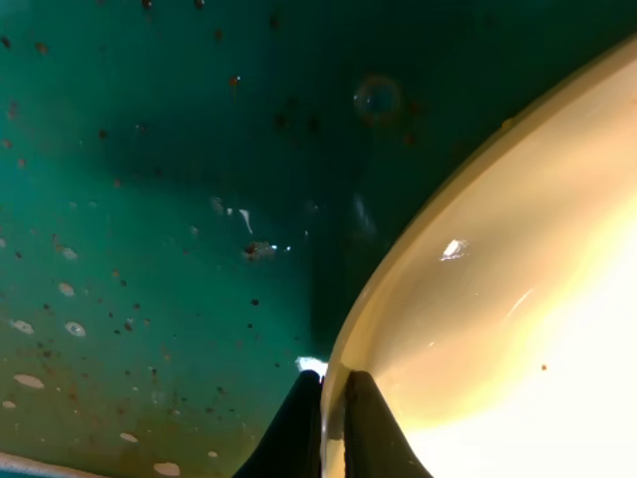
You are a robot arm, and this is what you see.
Quick check: how far is the speckled tray floor located at <106, 199> from the surface at <453, 145>, in cm?
6.4

camera to the speckled tray floor located at <106, 199> distance pls
Measure in cm.
8.1

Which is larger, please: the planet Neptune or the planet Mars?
Neptune is larger

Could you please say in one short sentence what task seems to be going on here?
The gripper seems to be holding or picking up a pale, dish-like object by its rim.

How far does the surface at <24, 28> sit from the surface at <534, 231>, in cm?
9.6

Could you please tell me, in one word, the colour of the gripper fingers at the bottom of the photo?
Black

Find the depth of the surface at <508, 237>. Measure in cm.
8.8

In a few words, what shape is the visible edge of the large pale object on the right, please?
A smooth, curved arc

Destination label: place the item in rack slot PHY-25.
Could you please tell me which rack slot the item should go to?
The item should go to rack slot PHY-25.

